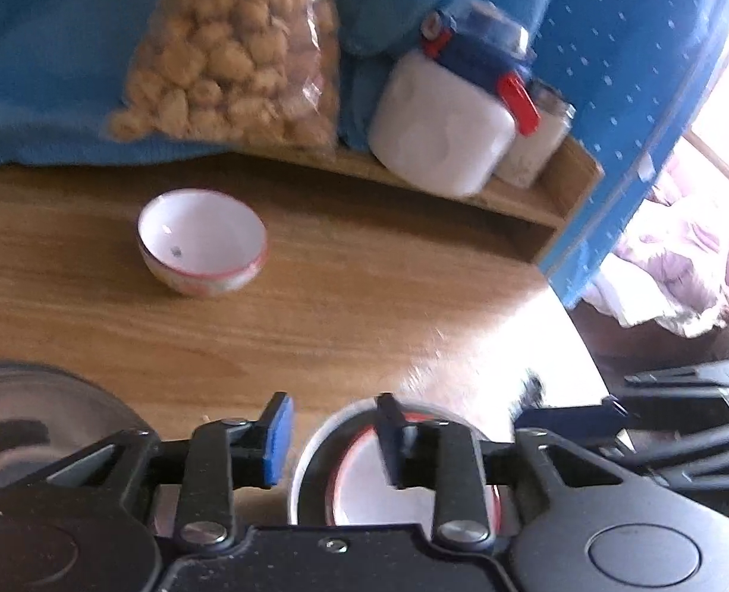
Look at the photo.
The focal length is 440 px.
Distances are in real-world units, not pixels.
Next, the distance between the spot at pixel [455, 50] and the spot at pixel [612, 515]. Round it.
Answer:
Around 31cm
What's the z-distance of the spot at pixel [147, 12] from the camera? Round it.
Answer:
Around 28cm
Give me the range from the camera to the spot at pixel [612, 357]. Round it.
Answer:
Around 135cm
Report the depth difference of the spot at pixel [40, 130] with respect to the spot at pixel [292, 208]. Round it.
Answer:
Around -13cm
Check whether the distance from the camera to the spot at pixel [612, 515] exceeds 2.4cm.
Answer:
Yes
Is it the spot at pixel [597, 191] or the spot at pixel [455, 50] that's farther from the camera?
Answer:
The spot at pixel [597, 191]
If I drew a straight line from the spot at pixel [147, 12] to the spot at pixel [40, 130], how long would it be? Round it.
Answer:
Around 13cm
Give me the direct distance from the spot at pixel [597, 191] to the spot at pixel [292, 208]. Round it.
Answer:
Around 39cm
